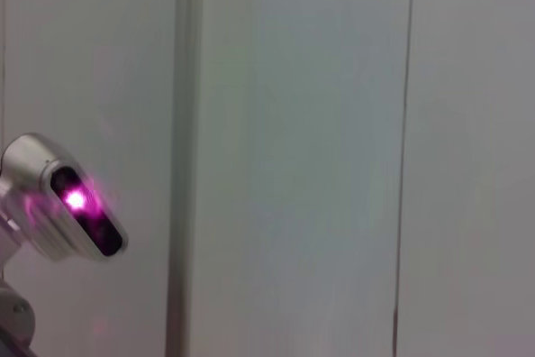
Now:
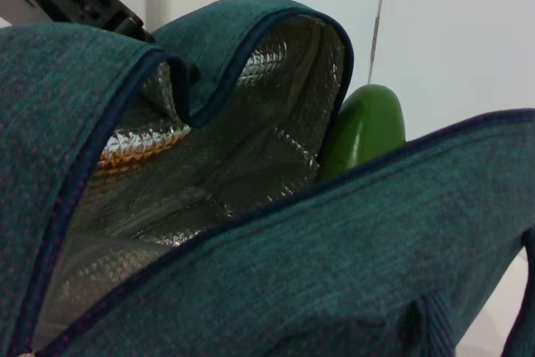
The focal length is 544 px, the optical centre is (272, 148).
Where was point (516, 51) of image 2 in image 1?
out of view
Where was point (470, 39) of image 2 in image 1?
out of view
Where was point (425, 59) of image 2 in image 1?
out of view
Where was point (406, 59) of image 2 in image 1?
out of view
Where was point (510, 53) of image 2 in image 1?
out of view
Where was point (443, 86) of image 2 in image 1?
out of view
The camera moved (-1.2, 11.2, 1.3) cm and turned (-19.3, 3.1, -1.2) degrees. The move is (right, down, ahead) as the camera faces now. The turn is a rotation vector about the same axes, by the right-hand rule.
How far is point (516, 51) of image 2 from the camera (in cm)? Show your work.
Same point in image 1: out of view, so can't triangulate
Estimated depth ≈ 39.9 cm
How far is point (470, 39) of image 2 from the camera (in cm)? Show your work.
Same point in image 1: out of view, so can't triangulate
Estimated depth ≈ 43.3 cm
